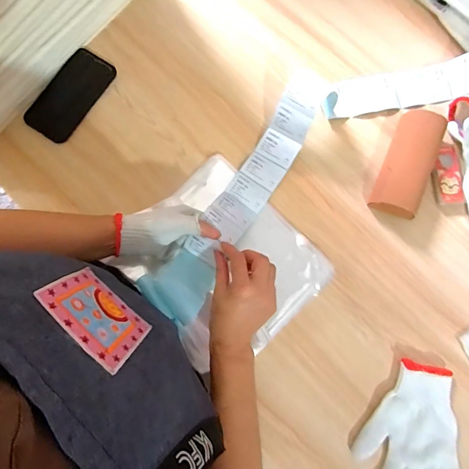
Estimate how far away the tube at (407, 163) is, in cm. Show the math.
Opposite edges: (429, 110), (389, 213)
Physical span ≈ 16.1 cm
Span in the image = √((429 − 389)² + (213 − 110)²) = 110 px
Focal length ≈ 370 px
Depth = focal length × physical span ÷ span in the image = 370 × 16.1 ÷ 110 = 54.2 cm
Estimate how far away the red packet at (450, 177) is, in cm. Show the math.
Opposite edges: (443, 142), (450, 204)
Physical span ≈ 9.2 cm
Span in the image = √((450 − 443)² + (204 − 142)²) = 62 px
Depth = focal length × physical span ÷ span in the image = 370 × 9.2 ÷ 62 = 54.9 cm
